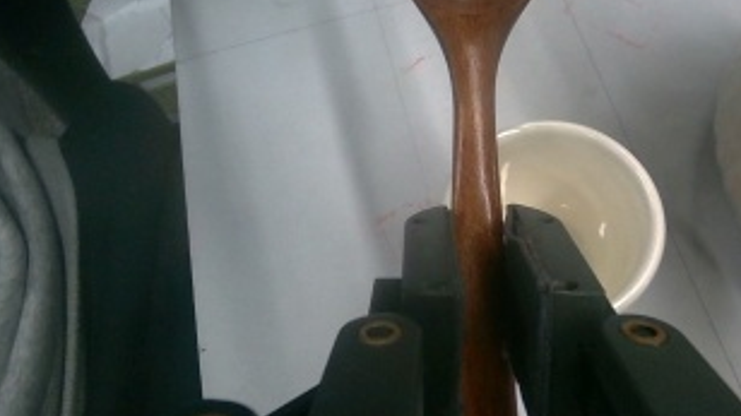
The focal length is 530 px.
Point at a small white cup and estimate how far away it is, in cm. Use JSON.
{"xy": [573, 176], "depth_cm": 17.5}
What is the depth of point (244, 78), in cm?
25.9
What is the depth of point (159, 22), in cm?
88.6
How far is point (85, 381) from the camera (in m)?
0.29
